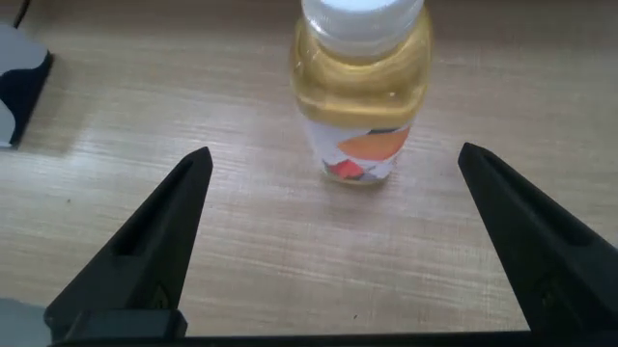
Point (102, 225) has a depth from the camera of 28.0 cm.
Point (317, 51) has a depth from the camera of 12.9 cm.
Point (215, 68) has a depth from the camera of 31.2 cm.
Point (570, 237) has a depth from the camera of 7.6 cm.
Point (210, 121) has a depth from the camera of 29.5 cm.
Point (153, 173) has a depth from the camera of 28.8 cm.
